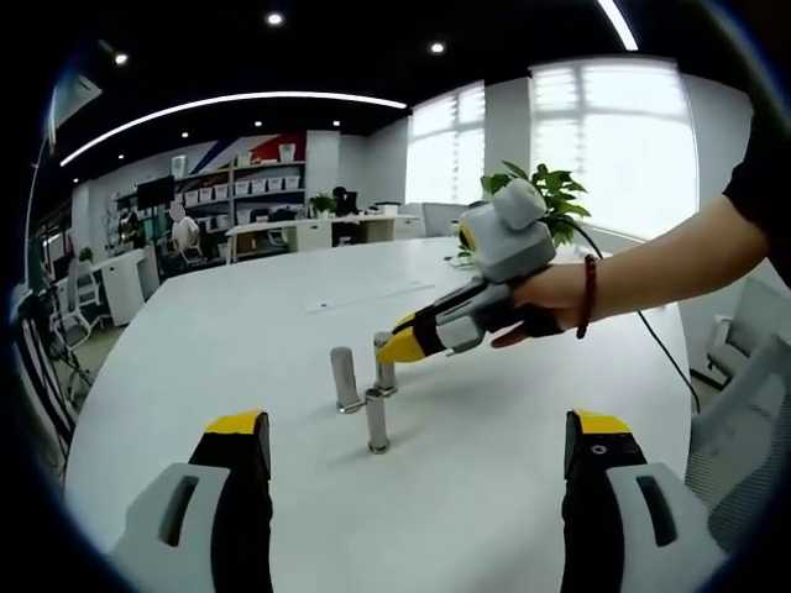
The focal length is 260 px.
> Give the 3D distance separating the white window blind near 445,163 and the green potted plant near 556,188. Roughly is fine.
Close to 3.33 m.
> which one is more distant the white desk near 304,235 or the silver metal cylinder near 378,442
The white desk sits farther back.
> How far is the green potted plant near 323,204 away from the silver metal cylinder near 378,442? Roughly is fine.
Roughly 3.47 m in a straight line.
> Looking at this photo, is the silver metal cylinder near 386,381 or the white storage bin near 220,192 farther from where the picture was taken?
The white storage bin, I'd say.
